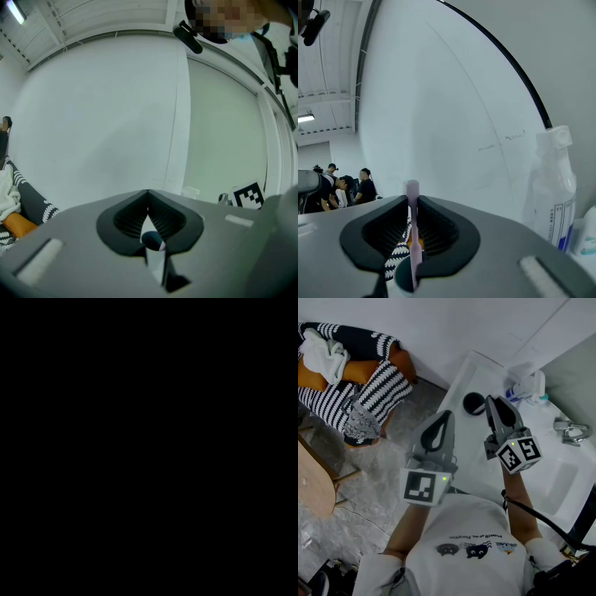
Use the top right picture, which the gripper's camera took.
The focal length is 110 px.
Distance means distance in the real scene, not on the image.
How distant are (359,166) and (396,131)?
3.775 meters

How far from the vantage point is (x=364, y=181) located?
5.818 feet

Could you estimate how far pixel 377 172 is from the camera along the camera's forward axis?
1368 millimetres

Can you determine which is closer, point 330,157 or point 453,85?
point 453,85

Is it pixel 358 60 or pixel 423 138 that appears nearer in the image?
pixel 423 138

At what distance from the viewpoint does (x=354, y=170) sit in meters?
2.909

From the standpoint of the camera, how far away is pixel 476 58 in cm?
23.6

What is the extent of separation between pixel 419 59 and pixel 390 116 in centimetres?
43.6

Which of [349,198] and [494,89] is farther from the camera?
[349,198]

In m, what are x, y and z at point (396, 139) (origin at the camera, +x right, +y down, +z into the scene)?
(-0.321, -0.063, 0.640)

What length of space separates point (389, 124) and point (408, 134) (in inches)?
11.06

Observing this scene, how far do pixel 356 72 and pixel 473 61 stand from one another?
6.704 ft

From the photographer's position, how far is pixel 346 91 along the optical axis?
5.007 ft

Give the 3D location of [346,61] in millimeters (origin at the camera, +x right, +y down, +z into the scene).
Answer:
(-1547, -1500, 971)

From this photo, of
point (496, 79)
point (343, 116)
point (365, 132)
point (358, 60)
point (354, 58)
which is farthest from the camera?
point (343, 116)

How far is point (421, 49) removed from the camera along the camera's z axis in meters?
0.334

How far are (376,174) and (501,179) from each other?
5.815ft

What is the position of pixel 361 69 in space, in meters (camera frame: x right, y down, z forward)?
(-1.407, -1.442, 1.241)

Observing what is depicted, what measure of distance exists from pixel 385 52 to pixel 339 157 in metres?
4.103

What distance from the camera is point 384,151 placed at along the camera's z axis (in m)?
0.893

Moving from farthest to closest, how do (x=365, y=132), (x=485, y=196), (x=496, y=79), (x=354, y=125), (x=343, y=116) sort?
1. (x=354, y=125)
2. (x=343, y=116)
3. (x=365, y=132)
4. (x=485, y=196)
5. (x=496, y=79)

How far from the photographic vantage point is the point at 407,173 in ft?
1.998

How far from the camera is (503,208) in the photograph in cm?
26.2
